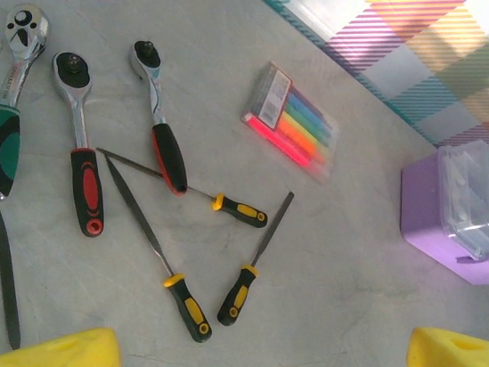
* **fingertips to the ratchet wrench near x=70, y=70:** Left: 14.9 cm, up: 5.5 cm, forward: 22.7 cm
